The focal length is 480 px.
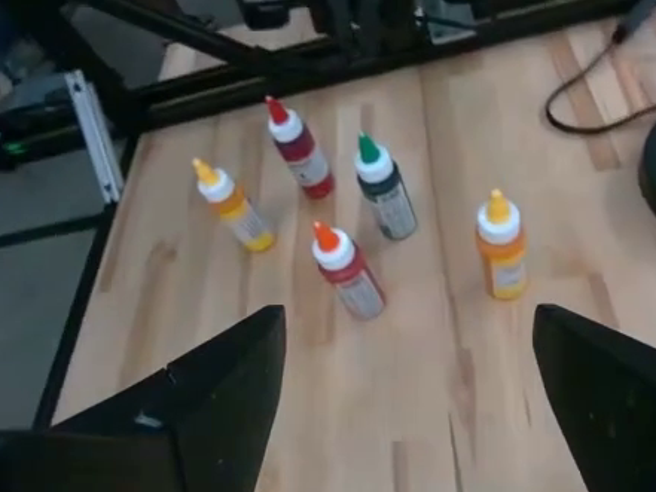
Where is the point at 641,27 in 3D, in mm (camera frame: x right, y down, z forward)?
(326, -228, 469)

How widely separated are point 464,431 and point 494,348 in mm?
66

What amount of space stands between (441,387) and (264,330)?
0.298 metres

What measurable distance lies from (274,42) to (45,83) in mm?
2262

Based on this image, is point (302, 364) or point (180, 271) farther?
point (180, 271)

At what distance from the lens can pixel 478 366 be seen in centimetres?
35.7

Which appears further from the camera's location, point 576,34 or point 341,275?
point 576,34

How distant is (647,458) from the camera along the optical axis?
6.6 centimetres

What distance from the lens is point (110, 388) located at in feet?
1.525

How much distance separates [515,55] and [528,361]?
34.3 cm

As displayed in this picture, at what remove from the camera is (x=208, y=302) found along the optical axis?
0.479 meters

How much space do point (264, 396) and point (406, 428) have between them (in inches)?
11.43

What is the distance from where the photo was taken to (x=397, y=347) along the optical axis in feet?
1.272

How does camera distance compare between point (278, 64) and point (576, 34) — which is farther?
point (278, 64)

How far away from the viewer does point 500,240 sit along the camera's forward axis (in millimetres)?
310

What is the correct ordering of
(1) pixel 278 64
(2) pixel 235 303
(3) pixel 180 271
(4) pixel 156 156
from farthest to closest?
1. (4) pixel 156 156
2. (1) pixel 278 64
3. (3) pixel 180 271
4. (2) pixel 235 303

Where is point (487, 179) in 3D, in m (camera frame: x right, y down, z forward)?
(0.150, -0.063, 0.442)

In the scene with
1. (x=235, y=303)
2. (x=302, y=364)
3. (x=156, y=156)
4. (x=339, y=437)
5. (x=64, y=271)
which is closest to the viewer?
(x=339, y=437)

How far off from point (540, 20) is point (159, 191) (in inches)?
18.67

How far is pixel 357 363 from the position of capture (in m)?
0.393

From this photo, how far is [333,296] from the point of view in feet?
1.423

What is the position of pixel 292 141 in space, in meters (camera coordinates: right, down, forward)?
(-0.031, -0.093, 0.439)

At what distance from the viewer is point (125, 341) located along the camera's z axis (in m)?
0.489
